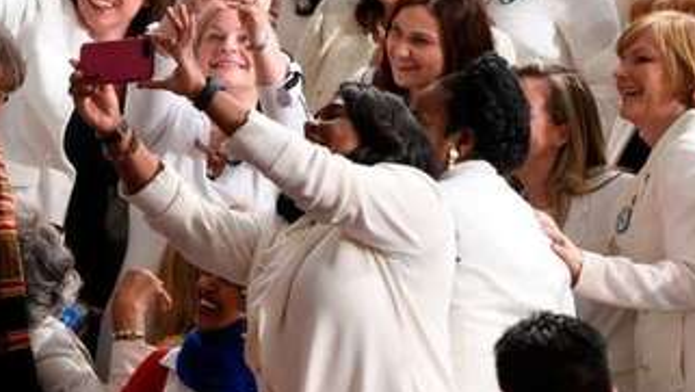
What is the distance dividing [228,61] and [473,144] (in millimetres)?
1682

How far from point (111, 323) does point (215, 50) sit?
0.53 m

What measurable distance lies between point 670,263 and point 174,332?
0.88 m

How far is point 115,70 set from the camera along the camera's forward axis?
32.3 feet

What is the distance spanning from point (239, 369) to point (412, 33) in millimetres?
1428

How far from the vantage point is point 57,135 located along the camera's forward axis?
13.0 meters

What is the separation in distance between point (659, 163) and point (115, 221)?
1.54m

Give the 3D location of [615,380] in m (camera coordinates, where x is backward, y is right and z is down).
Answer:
(-11.59, 0.48, 0.33)

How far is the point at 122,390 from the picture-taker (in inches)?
420

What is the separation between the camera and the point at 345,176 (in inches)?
360

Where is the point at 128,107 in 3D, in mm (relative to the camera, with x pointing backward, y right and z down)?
(-12173, -411, -167)

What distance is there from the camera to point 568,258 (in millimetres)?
10846

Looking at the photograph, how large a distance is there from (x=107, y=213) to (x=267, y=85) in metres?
0.86

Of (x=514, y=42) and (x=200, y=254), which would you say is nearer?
(x=200, y=254)

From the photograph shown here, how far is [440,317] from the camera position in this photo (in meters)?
9.46

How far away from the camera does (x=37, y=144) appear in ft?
42.7

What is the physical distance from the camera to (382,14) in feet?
42.3

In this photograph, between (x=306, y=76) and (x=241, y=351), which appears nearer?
(x=241, y=351)

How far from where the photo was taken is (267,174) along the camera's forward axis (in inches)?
363

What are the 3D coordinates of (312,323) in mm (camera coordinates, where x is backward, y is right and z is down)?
(-9300, -50, 183)
